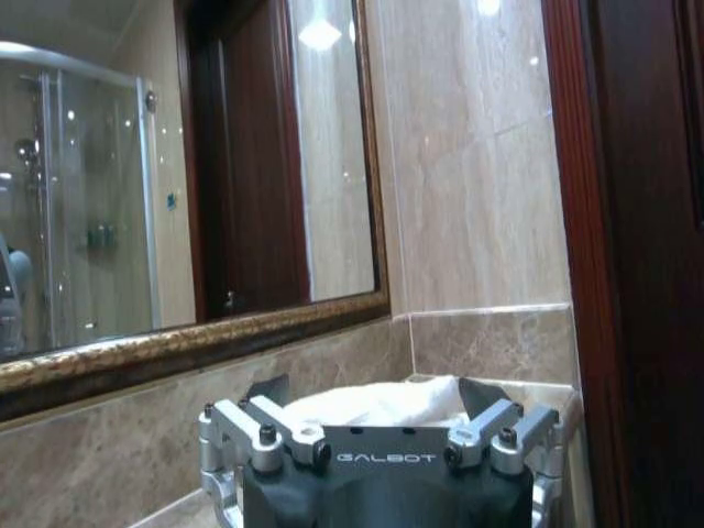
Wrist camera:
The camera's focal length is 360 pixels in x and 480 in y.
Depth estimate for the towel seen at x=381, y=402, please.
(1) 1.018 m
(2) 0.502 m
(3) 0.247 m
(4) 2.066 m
(2) 0.502 m
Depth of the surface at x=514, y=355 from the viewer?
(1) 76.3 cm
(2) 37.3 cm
(1) 76.3 cm
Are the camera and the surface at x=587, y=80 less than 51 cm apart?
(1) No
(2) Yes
(1) No
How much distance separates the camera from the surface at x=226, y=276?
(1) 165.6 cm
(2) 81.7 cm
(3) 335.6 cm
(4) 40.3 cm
(1) 165.6 cm
